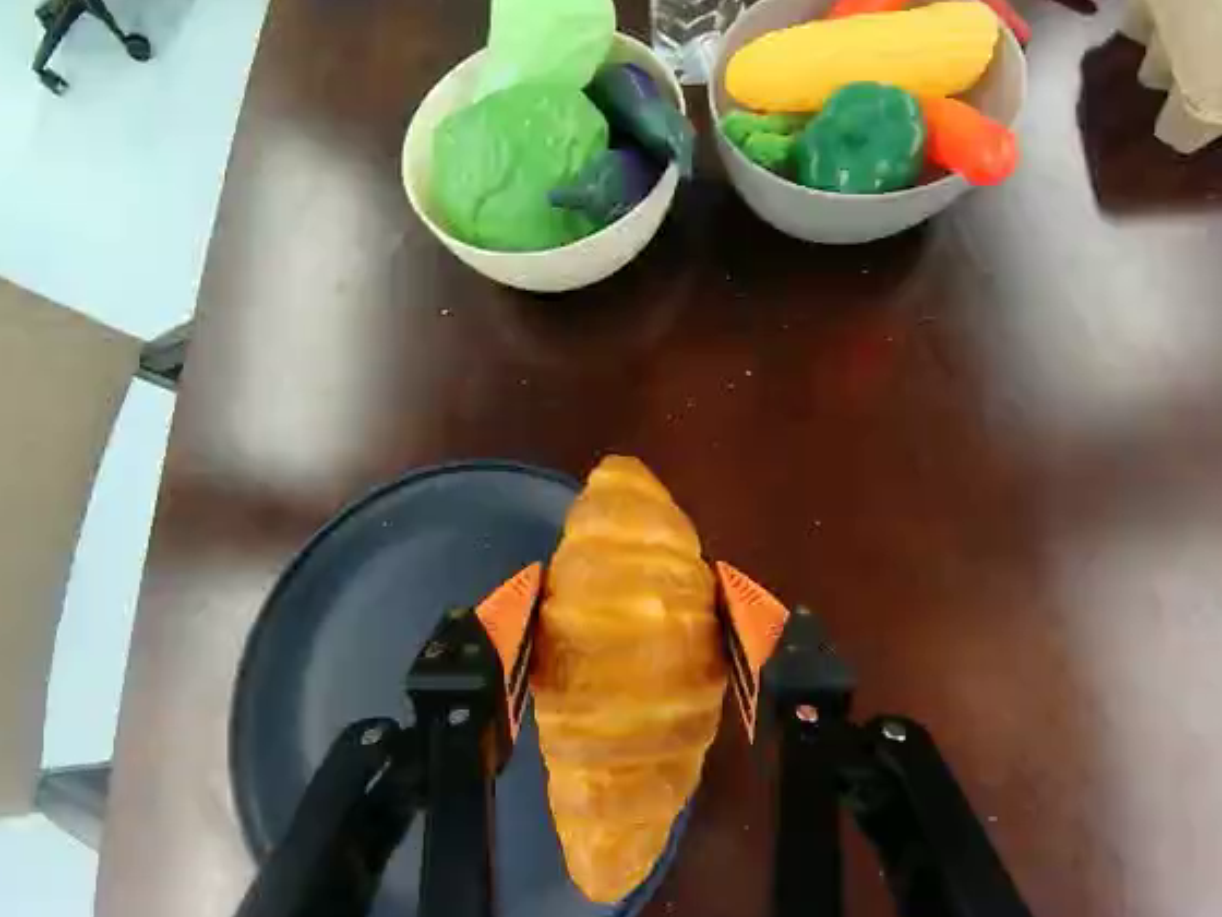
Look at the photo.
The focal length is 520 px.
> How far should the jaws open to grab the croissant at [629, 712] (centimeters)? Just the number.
6.1
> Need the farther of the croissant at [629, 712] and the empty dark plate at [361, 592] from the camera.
empty dark plate
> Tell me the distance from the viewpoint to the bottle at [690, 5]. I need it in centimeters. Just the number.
36.3
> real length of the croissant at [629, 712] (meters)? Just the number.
0.141
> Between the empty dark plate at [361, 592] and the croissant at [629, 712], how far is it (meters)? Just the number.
0.216
